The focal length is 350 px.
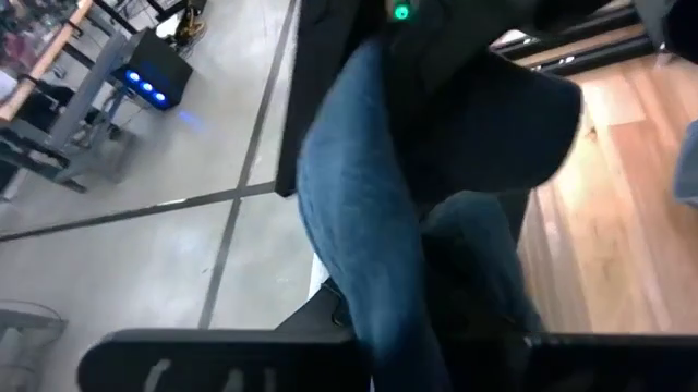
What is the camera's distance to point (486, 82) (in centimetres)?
8.4

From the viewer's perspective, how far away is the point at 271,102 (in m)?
2.32

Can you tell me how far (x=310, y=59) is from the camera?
7.9cm

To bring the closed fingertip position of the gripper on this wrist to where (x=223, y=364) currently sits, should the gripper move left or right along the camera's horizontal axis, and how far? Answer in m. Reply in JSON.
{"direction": "left", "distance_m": 0.023}

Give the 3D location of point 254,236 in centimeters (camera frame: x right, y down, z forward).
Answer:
(-50.2, 19.6, 183.3)

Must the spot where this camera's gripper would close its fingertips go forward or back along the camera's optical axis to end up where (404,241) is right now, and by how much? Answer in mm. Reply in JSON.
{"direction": "back", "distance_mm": 46}

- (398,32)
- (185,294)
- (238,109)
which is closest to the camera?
(398,32)

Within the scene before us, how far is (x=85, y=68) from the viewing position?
2909 mm

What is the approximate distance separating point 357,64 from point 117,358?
62 millimetres

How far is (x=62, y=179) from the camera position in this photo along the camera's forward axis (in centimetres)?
290.2

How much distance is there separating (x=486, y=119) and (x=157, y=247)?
2472 millimetres

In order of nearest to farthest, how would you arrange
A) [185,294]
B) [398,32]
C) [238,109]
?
[398,32] → [185,294] → [238,109]

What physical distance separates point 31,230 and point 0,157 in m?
1.02

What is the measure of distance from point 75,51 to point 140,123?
75.4 cm

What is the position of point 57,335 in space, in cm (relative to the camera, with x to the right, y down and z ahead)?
(-190.1, 88.6, 225.4)

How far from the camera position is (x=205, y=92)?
9.340ft

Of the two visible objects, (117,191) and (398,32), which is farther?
(117,191)

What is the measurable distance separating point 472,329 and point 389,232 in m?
0.02

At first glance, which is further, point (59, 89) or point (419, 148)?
point (59, 89)

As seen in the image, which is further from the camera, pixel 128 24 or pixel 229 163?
pixel 128 24

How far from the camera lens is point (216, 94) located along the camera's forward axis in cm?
273.6

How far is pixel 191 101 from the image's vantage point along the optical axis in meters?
2.88

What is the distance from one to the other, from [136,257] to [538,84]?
2.63 metres

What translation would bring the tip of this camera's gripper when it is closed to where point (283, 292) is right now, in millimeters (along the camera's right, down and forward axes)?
(-315, 398, 1467)

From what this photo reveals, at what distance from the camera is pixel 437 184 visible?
0.10 metres

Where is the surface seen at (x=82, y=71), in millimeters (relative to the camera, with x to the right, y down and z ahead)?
(-2193, -1044, 2842)

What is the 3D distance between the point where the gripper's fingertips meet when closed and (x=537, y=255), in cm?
30.9
